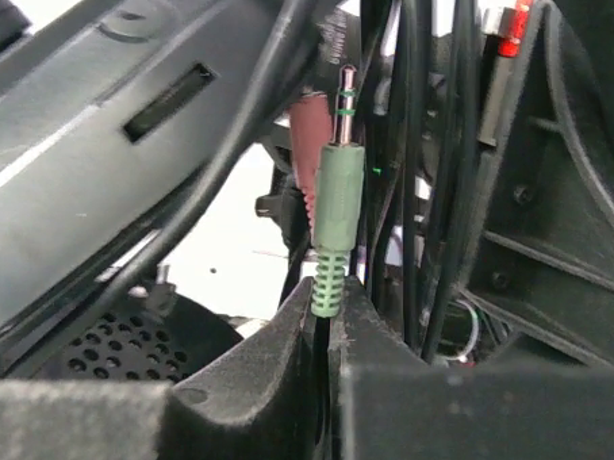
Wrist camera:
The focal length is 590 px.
| depth reading for the green jack plug at (334, 225) | 119 mm |
| left/right shift for the green jack plug at (334, 225) | right: 3 mm |
